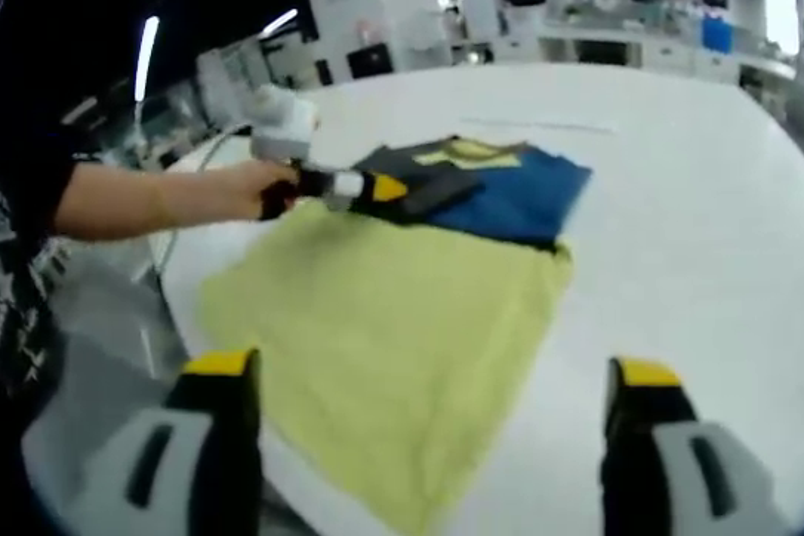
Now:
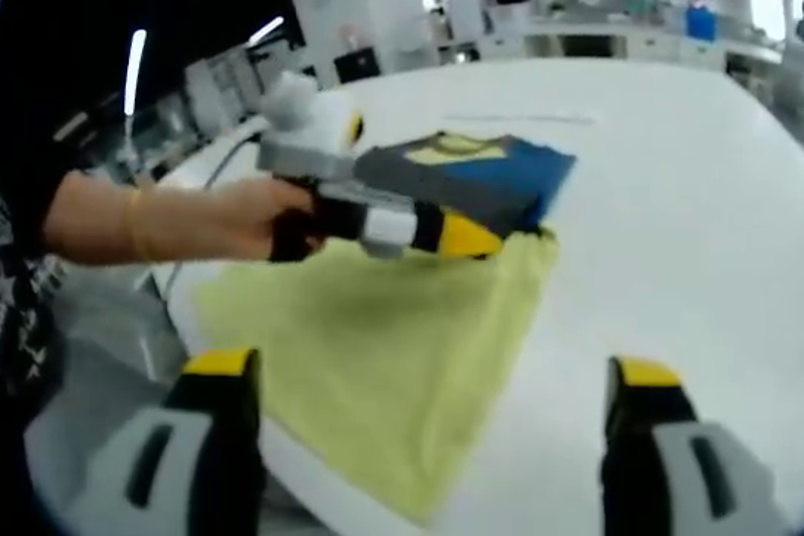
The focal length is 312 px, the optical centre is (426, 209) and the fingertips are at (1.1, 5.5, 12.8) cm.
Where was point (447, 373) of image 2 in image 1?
[453, 385]
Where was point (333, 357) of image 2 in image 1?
[335, 362]
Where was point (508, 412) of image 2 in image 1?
[515, 429]
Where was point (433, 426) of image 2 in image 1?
[436, 439]
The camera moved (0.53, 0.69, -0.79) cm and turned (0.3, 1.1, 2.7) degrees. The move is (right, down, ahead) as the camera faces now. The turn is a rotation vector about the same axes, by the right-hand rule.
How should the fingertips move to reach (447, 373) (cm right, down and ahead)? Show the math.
Match in image 1: (453, 385)
Lens distortion: too large to triangulate
Estimated depth: about 18.4 cm
Right of the camera: about 1.4 cm
Down from the camera: about 10.8 cm
From the fingertips = (right, down, depth) - fingertips = (1.4, 10.8, 18.4) - (1.1, 5.5, 12.8) = (0.3, 5.3, 5.6) cm
Between the fingers? no
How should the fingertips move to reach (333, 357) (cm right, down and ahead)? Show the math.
Match in image 1: (335, 362)
Lens distortion: too large to triangulate
Estimated depth: about 21.6 cm
Right of the camera: about -7.2 cm
Down from the camera: about 11.6 cm
From the fingertips = (right, down, depth) - fingertips = (-7.2, 11.6, 21.6) - (1.1, 5.5, 12.8) = (-8.3, 6.1, 8.8) cm
Between the fingers? no
